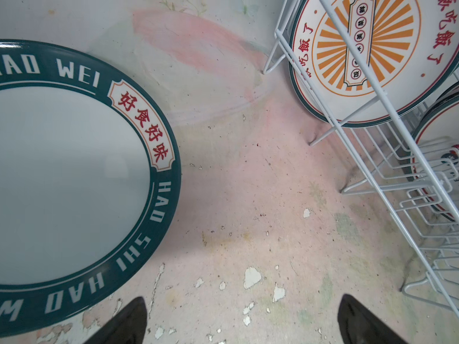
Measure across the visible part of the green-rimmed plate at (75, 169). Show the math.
Actual span ≈ 19.7 cm
Edge pixels: (74, 50), (74, 314)
Span in pixels = 314 − 50 = 264 px
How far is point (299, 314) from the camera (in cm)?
21.7
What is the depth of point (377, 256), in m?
0.272
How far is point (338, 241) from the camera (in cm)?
25.6
